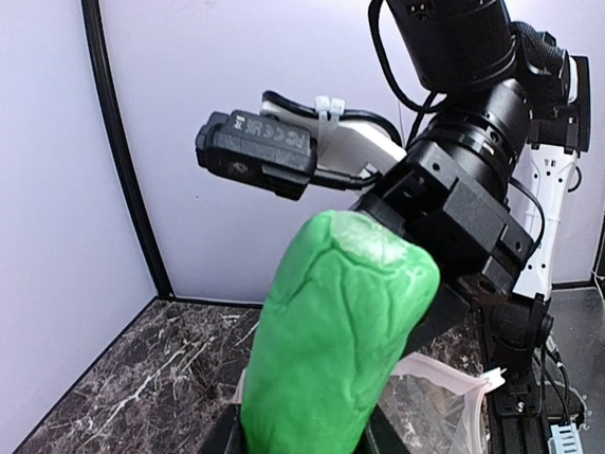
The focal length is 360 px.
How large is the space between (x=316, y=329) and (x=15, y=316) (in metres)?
0.666

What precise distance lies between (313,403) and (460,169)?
9.9 centimetres

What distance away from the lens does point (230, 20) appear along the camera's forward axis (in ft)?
1.881

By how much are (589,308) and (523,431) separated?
0.320 meters

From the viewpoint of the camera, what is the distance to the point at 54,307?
0.567 metres

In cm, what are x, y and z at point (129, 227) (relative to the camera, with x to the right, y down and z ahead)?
(-40.6, 0.1, 78.8)

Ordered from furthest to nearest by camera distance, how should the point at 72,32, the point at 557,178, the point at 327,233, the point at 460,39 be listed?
the point at 72,32 → the point at 557,178 → the point at 460,39 → the point at 327,233

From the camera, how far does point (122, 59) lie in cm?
66.2

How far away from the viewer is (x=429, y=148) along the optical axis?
0.409 ft

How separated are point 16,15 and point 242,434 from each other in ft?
2.543

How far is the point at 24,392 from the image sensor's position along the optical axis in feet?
1.531

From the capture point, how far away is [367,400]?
64 mm

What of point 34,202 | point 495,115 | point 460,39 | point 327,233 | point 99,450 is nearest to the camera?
point 327,233

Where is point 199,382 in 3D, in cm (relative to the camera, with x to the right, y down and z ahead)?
(-17.3, 26.3, 55.8)

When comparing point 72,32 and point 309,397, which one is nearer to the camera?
point 309,397

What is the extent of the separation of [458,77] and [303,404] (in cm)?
15.6

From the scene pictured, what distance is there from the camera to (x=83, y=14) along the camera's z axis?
60.5cm

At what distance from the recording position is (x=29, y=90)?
1.663 feet

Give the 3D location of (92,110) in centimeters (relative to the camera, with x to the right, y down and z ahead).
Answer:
(-45.7, -25.4, 67.2)

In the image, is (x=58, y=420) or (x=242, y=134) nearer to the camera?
(x=242, y=134)

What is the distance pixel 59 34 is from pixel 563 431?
109.8cm

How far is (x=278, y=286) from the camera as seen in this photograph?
0.231 ft

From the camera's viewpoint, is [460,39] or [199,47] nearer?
[460,39]
